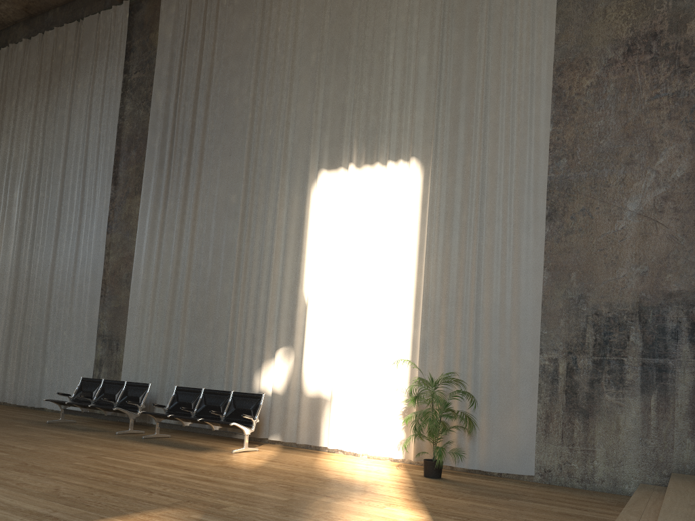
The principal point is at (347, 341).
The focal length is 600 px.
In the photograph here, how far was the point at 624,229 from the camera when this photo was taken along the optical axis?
24.2 ft

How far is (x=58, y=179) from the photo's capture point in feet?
42.9

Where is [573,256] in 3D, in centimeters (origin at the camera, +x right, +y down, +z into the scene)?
(289, -109, 765)

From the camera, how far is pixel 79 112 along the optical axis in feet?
42.3

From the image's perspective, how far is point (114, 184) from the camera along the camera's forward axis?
1234 cm

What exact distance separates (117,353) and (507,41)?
8.80 metres

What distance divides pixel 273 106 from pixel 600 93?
17.2ft

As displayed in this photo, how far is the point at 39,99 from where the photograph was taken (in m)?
13.8

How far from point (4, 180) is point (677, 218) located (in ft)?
46.4

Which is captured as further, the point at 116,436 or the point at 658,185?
the point at 116,436

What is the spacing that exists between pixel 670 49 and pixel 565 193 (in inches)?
80.4

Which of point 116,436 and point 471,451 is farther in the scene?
point 116,436

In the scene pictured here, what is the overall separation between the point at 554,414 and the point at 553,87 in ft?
14.3

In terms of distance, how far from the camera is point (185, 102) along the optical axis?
11293mm

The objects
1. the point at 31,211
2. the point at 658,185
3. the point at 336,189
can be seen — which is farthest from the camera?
the point at 31,211

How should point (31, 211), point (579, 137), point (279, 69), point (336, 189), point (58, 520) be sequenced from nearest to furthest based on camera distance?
point (58, 520) < point (579, 137) < point (336, 189) < point (279, 69) < point (31, 211)

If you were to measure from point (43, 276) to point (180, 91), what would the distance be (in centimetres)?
504

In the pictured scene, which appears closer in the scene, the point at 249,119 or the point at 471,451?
the point at 471,451

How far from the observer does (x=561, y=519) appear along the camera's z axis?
540 centimetres

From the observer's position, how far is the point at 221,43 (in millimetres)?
10973

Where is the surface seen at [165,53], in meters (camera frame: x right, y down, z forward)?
(-3.57, -5.64, 11.70)

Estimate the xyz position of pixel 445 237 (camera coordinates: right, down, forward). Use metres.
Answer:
(1.38, -1.45, 8.39)

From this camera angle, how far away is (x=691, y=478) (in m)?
6.45
